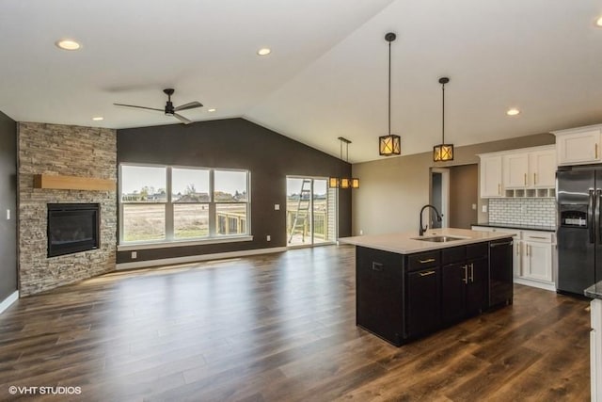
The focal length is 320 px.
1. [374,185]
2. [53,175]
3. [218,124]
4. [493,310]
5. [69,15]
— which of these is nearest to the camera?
[69,15]

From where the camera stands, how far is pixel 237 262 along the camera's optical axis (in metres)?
6.83

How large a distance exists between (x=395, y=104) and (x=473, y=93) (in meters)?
1.19

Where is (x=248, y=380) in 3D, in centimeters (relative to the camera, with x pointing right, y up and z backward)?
(-40, -138, -244)

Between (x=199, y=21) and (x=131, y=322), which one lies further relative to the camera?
(x=131, y=322)

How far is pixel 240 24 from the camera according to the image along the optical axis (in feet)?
8.98

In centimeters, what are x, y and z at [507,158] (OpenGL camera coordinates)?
(354, 73, -545)

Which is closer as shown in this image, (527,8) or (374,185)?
(527,8)

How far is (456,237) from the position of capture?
3.78m

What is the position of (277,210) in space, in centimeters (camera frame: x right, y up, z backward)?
(-60, -24, -823)

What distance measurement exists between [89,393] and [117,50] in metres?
2.69

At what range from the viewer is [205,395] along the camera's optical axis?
2.25 metres

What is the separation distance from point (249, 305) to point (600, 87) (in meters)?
5.15

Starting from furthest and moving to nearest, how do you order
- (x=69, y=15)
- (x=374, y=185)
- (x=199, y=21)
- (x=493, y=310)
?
1. (x=374, y=185)
2. (x=493, y=310)
3. (x=199, y=21)
4. (x=69, y=15)

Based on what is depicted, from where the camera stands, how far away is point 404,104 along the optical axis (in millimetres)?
5285

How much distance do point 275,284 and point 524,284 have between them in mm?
3965

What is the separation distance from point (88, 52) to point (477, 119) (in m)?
5.45

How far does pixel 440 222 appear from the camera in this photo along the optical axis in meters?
7.68

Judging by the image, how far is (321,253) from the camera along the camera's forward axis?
25.9 ft

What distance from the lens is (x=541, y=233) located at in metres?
4.81

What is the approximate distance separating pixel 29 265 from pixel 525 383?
20.1ft

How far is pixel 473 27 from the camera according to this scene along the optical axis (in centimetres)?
331

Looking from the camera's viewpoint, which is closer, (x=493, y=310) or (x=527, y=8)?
(x=527, y=8)
